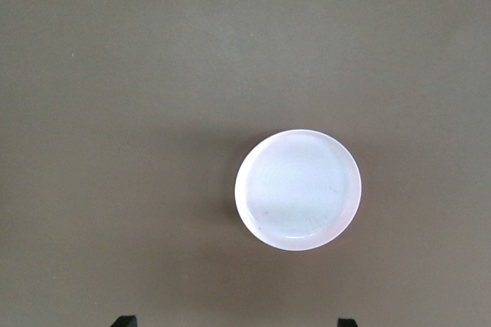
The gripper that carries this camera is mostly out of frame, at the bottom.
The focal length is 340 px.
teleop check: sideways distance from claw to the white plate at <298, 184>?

2.7 inches right

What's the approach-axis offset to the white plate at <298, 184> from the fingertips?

~13.9 inches

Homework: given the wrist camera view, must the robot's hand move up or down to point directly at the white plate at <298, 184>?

up

